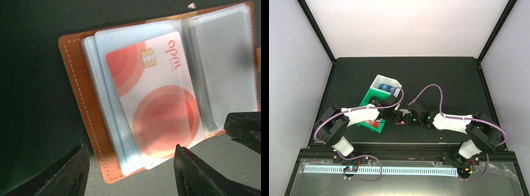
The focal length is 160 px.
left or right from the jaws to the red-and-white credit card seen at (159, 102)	right
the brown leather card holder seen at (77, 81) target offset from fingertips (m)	0.034 to the left, 0.038 up, 0.023 forward
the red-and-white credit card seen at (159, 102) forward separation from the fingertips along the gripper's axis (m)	0.026
